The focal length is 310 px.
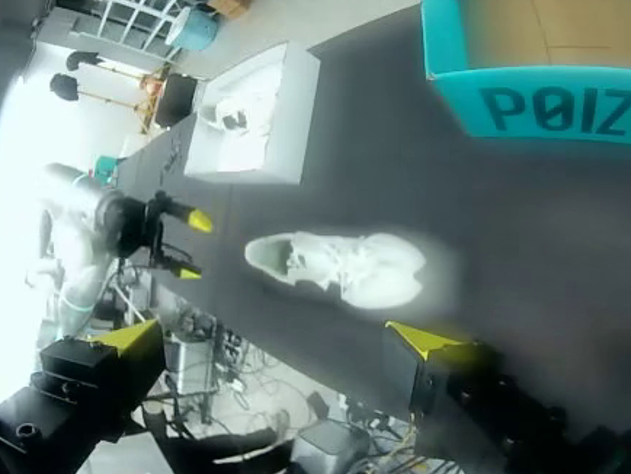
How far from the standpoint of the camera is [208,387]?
2046 millimetres

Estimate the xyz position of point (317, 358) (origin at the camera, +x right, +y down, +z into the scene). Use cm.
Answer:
(0.8, 21.9, 52.5)

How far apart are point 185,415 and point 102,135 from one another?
12.813 feet

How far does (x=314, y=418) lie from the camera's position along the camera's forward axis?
143.7 cm

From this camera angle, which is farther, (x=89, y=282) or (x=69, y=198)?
(x=89, y=282)

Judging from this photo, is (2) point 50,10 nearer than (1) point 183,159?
No

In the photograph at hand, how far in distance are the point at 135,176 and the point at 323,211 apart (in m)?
1.574

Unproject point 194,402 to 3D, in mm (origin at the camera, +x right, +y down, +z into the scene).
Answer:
(-1000, 1464, 2248)

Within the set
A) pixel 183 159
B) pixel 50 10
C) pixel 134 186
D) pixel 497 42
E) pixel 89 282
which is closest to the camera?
pixel 497 42

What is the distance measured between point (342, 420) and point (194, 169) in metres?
1.179

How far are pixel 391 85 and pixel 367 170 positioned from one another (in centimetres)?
16.0

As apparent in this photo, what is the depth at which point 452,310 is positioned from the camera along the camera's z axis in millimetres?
379

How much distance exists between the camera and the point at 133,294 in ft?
9.464

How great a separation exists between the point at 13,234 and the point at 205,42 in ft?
12.006

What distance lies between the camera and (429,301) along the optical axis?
40.4 centimetres

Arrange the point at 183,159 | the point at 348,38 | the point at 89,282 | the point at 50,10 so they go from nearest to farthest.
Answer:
1. the point at 89,282
2. the point at 348,38
3. the point at 183,159
4. the point at 50,10

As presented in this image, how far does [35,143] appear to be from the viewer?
2789 millimetres

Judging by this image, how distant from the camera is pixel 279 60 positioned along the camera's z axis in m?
0.628

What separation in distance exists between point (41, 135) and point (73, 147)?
0.565 metres

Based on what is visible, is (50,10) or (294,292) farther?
(50,10)

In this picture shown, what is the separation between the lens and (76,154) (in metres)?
3.281

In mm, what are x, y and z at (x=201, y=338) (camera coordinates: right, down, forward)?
(-809, 751, 2045)

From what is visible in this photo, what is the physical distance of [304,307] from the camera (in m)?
0.564
